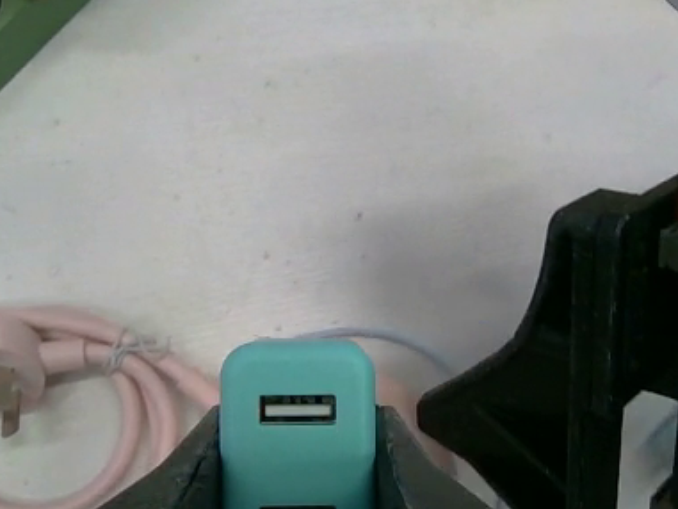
The spot at (88, 36) appears at a camera distance of 29.9 centimetres.
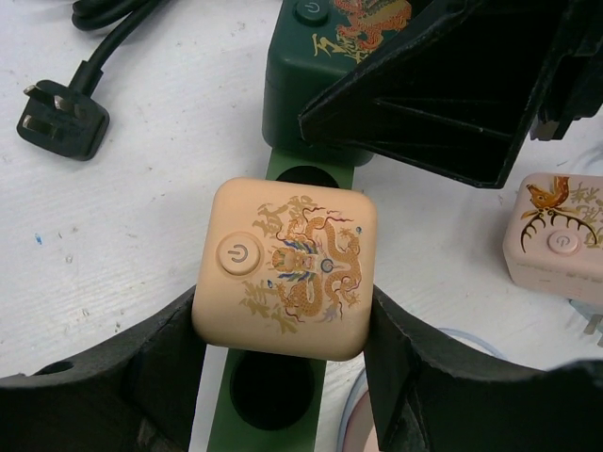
The spot at (400, 93) appears at a camera distance of 12.4 centimetres.
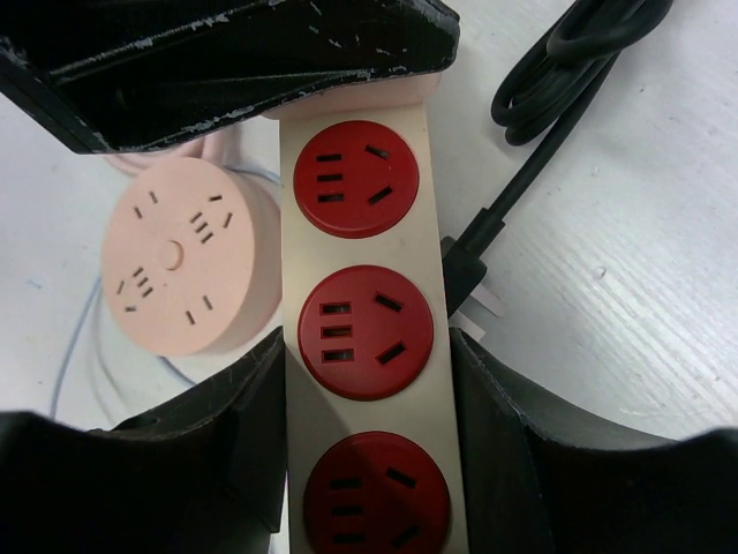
The spot at (418, 177) appears at a camera distance of 12.9 centimetres.
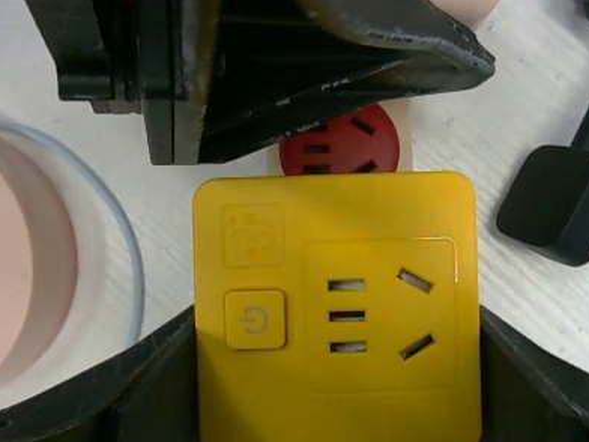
The spot at (374, 265) appears at a camera distance of 11.7 centimetres.
